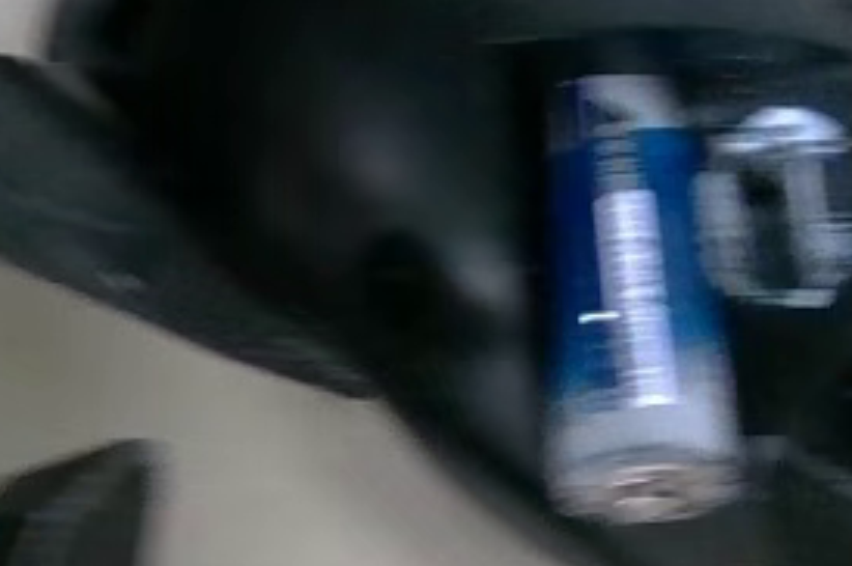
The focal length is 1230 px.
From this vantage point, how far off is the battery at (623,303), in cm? Around 10.6 cm.
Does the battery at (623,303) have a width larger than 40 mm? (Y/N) N.
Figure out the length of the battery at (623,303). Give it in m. Around 0.041 m.
